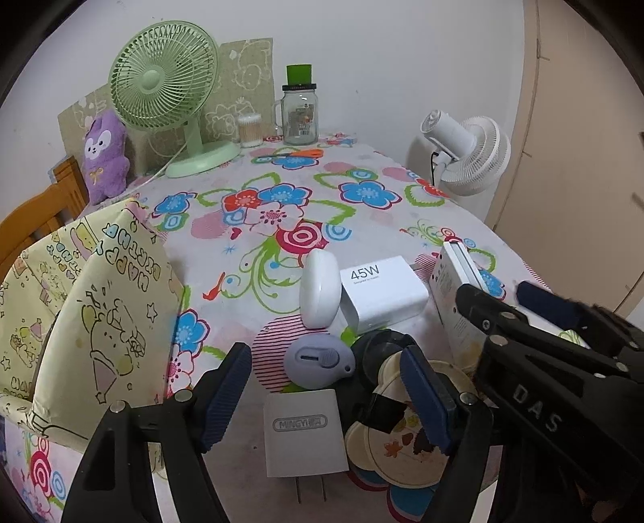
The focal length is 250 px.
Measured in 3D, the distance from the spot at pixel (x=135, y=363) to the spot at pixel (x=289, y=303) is 119 mm.
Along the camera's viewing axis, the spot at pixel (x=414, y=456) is 97 mm out.
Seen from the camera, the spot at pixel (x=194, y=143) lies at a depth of 405 mm.
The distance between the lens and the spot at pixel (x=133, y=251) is 118 mm.
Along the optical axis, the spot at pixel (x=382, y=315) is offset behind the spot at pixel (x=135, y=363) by 55 mm.
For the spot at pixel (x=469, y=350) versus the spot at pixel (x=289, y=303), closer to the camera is the spot at pixel (x=469, y=350).
